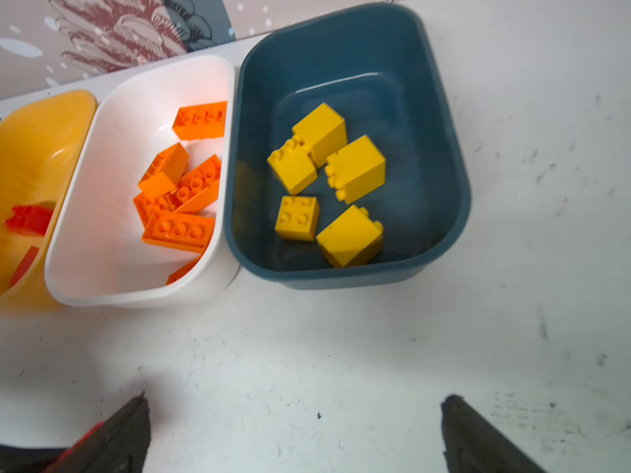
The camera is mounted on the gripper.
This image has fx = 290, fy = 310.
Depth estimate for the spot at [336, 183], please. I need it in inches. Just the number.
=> 9.9
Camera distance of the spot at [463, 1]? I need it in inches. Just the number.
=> 13.8
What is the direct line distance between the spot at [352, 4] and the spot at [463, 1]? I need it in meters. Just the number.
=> 0.142
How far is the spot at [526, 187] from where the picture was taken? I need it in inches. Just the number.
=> 9.8
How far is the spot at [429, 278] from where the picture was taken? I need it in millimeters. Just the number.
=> 235
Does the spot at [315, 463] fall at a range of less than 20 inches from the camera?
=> yes
